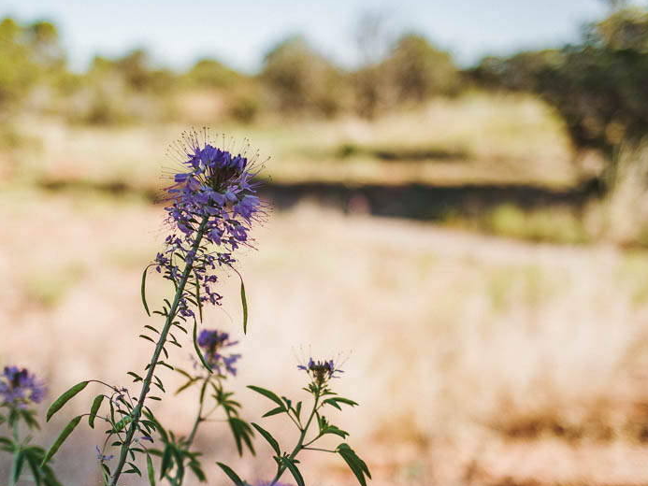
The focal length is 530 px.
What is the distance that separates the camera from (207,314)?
472cm

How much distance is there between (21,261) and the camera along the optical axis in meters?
6.52

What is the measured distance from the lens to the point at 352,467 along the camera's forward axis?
4.16ft

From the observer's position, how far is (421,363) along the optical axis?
5377 mm

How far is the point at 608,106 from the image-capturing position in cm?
885

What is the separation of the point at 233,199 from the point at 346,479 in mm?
3083

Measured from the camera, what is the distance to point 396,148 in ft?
69.8

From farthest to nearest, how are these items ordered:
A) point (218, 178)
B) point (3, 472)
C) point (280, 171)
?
point (280, 171) > point (3, 472) > point (218, 178)

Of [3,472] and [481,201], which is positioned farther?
[481,201]

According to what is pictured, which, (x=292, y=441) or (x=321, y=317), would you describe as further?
(x=321, y=317)

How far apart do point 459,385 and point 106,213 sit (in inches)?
283

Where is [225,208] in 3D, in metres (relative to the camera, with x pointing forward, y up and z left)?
(1.29, 0.08, 0.25)

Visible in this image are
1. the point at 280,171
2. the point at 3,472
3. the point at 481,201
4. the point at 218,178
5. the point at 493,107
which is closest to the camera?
the point at 218,178

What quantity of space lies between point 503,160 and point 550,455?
1624cm

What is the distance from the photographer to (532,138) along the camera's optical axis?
21.6 metres

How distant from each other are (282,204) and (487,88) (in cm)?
1331

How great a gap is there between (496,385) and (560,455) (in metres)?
0.93

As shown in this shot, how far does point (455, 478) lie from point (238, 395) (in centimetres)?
182

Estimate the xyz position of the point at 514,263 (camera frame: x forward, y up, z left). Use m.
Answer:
(8.63, -0.34, -2.90)

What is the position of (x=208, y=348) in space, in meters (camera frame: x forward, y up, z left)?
(1.28, -0.26, 0.29)

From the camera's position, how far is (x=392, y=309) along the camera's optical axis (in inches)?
263

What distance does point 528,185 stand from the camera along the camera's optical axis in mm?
15147

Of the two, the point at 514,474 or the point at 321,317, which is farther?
the point at 321,317
